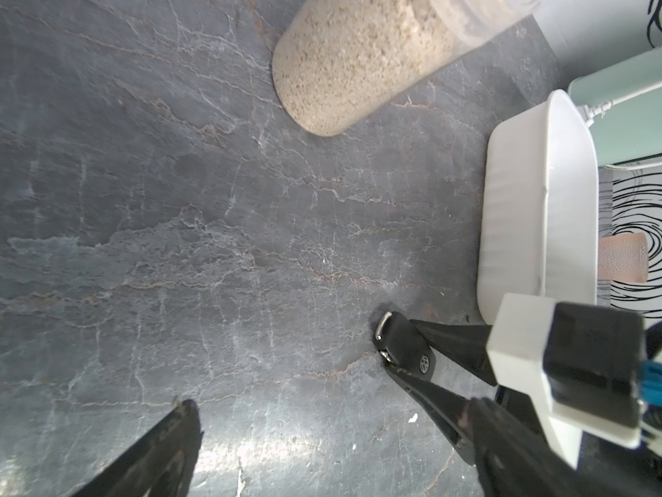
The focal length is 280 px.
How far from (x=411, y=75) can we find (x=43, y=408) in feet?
0.651

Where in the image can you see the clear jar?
(353, 67)

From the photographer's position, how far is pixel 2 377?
10.8cm

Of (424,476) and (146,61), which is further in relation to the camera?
(424,476)

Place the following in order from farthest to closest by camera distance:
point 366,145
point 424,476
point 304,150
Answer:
point 424,476, point 366,145, point 304,150

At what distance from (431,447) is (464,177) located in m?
0.243

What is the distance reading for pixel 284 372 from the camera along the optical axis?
6.81 inches

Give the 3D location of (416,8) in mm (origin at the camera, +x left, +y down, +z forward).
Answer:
(-30, -77, 98)

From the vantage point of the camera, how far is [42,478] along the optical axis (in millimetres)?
113

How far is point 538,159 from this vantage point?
263mm

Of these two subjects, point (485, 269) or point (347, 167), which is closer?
point (347, 167)

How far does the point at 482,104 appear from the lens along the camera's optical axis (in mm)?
322

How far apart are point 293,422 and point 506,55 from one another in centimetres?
45.2

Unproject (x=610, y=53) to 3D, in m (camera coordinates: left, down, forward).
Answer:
(-0.490, -0.320, 0.493)

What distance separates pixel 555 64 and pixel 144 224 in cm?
62.8

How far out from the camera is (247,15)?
0.167m

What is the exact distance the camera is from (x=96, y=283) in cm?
12.4

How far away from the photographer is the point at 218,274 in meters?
0.153
